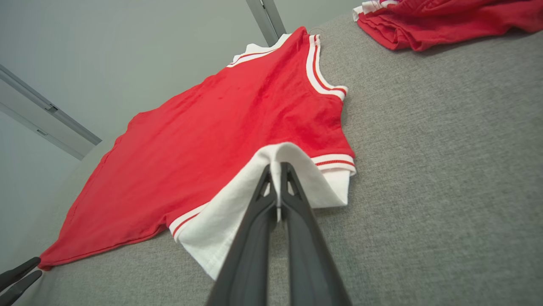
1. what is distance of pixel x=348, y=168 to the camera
Pixel x=348, y=168 lies at roughly 13.7 cm from the camera.
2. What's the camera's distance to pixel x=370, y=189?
The photo places pixel x=370, y=189 at a depth of 13.2 cm.
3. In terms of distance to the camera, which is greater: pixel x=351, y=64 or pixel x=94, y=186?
Of pixel x=351, y=64 and pixel x=94, y=186, the camera is farther from pixel x=94, y=186.
